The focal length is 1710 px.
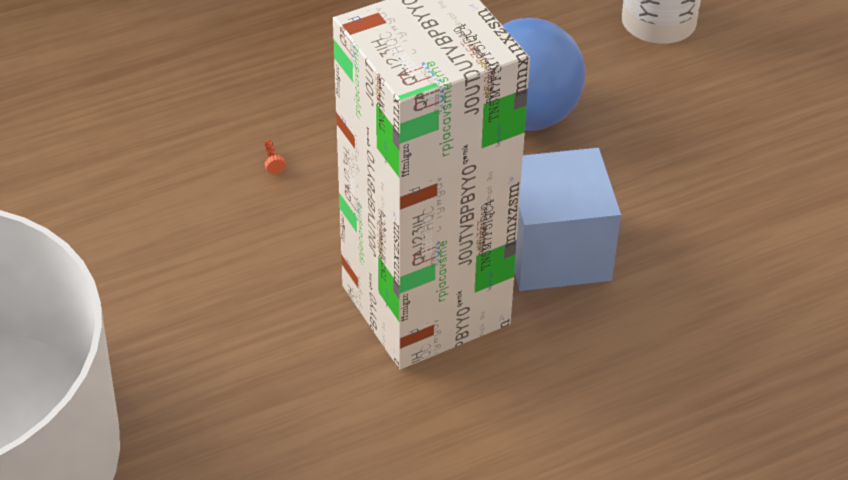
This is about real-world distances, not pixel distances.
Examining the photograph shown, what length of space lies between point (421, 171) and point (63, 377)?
0.232m

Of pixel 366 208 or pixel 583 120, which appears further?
pixel 583 120

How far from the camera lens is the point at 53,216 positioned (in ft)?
3.211

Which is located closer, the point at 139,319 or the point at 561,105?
the point at 139,319

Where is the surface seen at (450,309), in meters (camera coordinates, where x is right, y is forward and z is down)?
(0.014, 0.889, 0.036)

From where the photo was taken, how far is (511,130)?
81.7 centimetres

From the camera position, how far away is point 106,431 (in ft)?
2.712

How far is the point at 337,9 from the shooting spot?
1110mm

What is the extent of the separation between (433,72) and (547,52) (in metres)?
0.221

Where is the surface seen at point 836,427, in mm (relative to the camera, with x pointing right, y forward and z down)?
(213, 881, 97)

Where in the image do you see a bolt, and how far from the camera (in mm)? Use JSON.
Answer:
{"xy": [274, 159], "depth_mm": 996}

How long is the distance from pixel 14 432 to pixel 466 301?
0.241 meters

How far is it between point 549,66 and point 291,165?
0.163m

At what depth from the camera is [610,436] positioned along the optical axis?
34.45 inches

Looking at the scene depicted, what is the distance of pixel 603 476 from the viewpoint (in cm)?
85.8

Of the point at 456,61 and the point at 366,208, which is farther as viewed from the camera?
the point at 366,208

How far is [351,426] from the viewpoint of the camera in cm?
87.8

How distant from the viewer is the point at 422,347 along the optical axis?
90.0 cm
